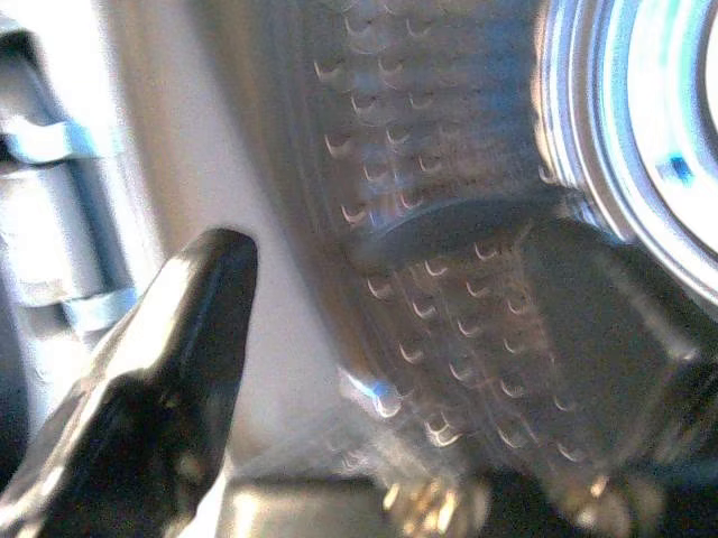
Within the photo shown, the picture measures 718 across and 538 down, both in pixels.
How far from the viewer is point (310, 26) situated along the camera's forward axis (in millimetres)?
305

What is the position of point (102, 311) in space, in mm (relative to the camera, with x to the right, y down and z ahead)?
(-128, 23, 226)

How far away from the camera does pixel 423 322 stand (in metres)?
0.343

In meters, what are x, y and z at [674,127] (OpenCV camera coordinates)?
(0.322, -0.140, 0.462)

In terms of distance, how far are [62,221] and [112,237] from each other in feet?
0.075

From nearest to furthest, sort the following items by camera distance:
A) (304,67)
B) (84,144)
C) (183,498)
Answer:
(183,498)
(84,144)
(304,67)

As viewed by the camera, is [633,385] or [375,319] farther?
[375,319]

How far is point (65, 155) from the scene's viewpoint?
0.214 meters

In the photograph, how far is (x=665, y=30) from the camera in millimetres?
445

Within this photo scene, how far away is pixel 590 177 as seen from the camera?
0.497 m

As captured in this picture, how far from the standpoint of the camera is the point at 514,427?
12.54 inches

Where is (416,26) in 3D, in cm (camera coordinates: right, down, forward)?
(4.7, -19.5, 37.1)

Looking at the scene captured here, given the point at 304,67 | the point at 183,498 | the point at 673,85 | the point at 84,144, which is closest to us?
the point at 183,498

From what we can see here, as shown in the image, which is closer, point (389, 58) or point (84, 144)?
point (84, 144)

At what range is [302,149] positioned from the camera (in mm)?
318

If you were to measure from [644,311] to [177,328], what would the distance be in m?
0.065

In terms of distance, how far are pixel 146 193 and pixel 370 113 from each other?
19.5cm

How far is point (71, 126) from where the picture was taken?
214 mm

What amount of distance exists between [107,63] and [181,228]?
0.266 feet

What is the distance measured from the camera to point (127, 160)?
216 mm

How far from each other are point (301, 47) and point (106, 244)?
0.586ft

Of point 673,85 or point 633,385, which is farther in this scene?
point 673,85
